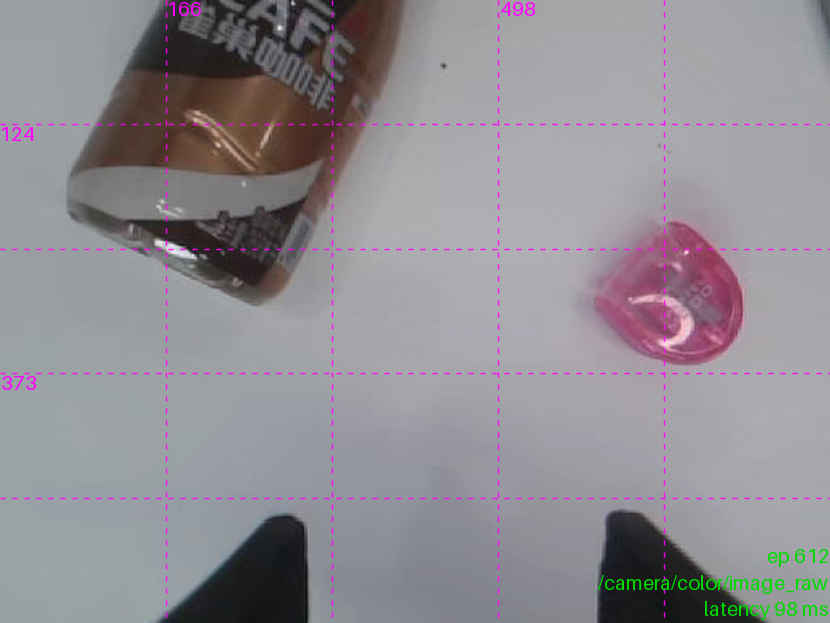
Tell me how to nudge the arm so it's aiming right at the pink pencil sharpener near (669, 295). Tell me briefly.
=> Go 6.6 cm to the right and 0.5 cm up.
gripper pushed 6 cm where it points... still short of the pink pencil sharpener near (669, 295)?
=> Yep
